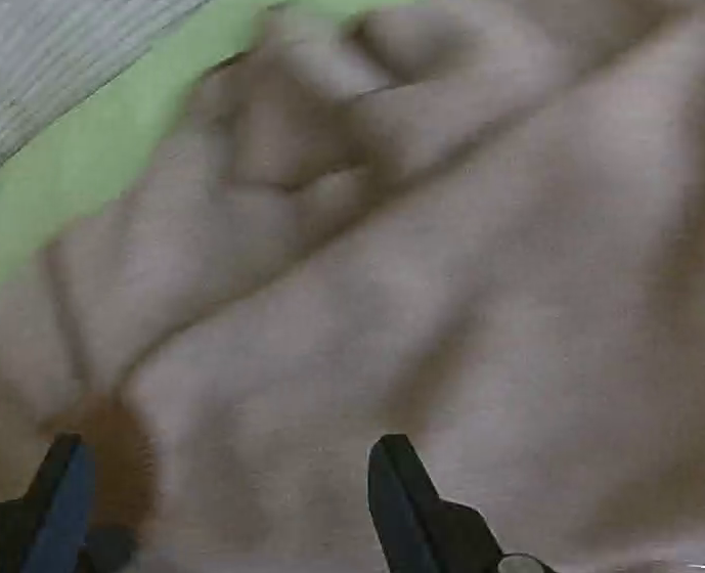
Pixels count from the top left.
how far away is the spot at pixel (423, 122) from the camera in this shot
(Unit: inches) ~8.5in
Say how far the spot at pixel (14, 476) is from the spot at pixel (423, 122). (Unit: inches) ~13.0in
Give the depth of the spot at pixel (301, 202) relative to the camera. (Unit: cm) ~24.9cm
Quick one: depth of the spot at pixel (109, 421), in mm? ~291mm
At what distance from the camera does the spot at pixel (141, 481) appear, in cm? ~26.5cm
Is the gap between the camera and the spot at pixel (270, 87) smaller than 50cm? yes
